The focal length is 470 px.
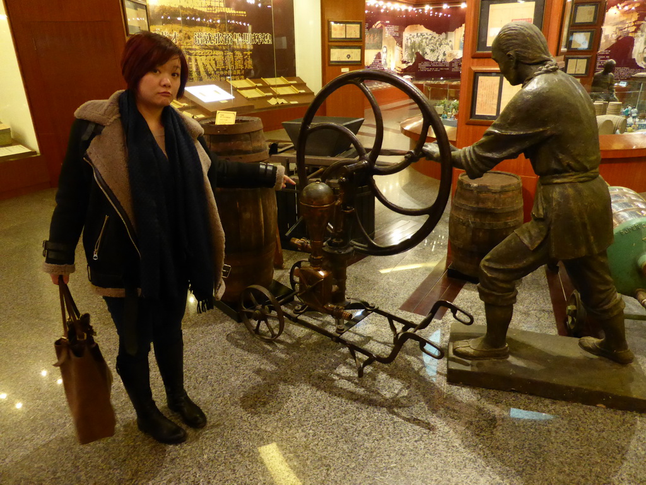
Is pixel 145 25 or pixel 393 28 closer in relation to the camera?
pixel 145 25

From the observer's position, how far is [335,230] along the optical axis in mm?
2564

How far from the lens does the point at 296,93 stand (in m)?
8.80

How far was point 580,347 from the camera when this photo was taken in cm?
250

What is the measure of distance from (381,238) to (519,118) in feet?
8.55

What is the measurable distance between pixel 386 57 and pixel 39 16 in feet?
21.9

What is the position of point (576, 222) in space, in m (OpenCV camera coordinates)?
(1.11, -0.09, 2.04)

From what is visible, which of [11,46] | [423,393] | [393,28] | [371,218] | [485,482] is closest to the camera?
[485,482]

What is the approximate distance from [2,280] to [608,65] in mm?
7950

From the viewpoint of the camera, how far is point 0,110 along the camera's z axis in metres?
6.16

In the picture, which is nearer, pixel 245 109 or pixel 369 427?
pixel 369 427

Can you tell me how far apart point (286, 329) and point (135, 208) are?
1.58 m

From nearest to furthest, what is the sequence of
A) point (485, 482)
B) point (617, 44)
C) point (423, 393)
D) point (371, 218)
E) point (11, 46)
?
point (485, 482) < point (423, 393) < point (371, 218) < point (11, 46) < point (617, 44)

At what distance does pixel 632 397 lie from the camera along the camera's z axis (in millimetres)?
2170

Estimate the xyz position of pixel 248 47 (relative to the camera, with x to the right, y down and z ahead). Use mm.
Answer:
(-1267, -3326, 7992)

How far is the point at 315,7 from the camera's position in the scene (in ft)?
27.7

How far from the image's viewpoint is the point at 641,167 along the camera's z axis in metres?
4.21

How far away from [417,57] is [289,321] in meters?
8.98

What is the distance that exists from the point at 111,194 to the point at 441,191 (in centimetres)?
137

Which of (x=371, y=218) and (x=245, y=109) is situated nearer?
(x=371, y=218)

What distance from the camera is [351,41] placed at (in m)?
8.73

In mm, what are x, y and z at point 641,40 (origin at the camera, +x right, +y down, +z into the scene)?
(4733, -2992, 6941)

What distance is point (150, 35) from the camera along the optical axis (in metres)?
1.64
